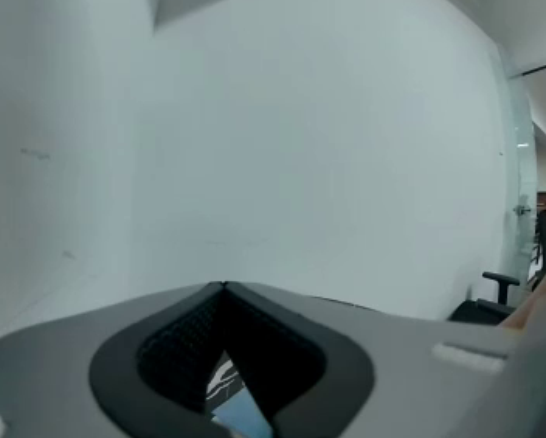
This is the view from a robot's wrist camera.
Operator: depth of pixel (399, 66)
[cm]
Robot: 93.2
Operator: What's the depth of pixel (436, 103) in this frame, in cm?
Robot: 105.1
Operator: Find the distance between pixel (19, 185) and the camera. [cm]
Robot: 15.0
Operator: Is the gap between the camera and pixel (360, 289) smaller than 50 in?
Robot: yes
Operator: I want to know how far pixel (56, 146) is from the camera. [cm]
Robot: 20.6
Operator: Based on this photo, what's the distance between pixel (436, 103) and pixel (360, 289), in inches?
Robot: 39.8
